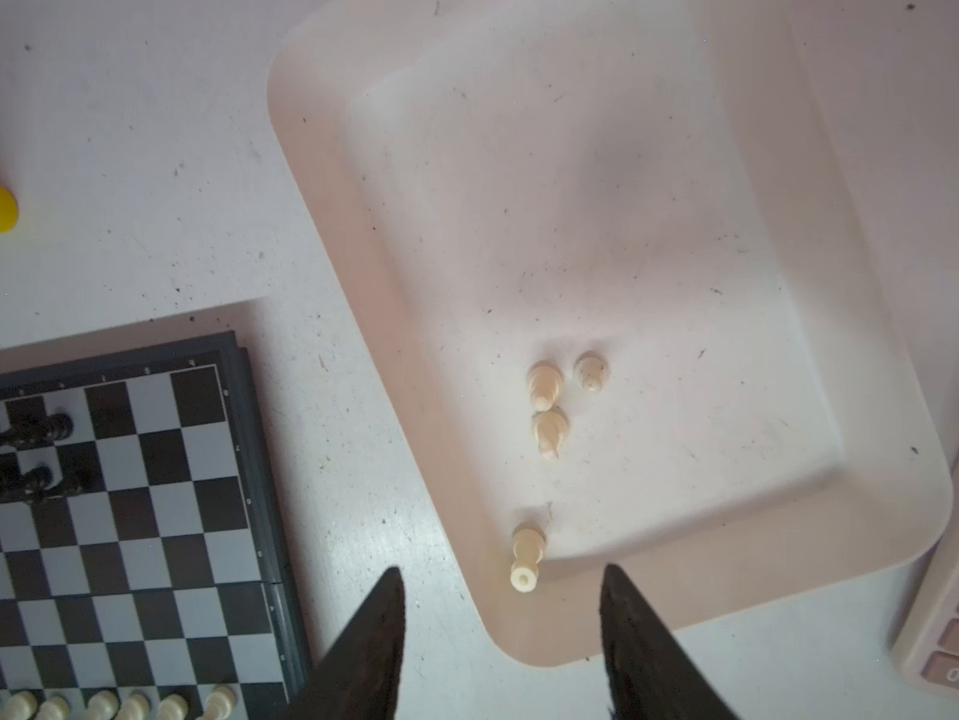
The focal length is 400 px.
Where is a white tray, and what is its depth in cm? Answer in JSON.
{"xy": [568, 176], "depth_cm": 18.7}
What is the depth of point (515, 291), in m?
0.196
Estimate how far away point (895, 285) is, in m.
0.174
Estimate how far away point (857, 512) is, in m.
0.173
